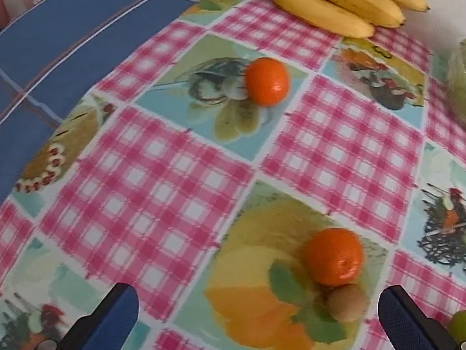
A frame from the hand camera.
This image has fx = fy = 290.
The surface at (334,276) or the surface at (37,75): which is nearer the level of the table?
The surface at (37,75)

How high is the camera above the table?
0.186 meters

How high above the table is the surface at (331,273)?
0.025 meters

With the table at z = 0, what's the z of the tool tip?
0.053 meters

